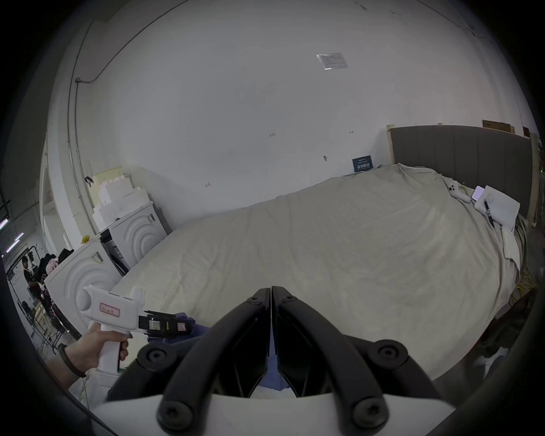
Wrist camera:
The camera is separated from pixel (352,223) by 21.6 inches.
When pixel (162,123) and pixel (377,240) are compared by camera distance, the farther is pixel (162,123).
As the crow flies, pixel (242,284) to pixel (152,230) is 49.3 inches.
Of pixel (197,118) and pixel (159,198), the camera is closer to pixel (197,118).
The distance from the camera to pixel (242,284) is 17.6 inches.
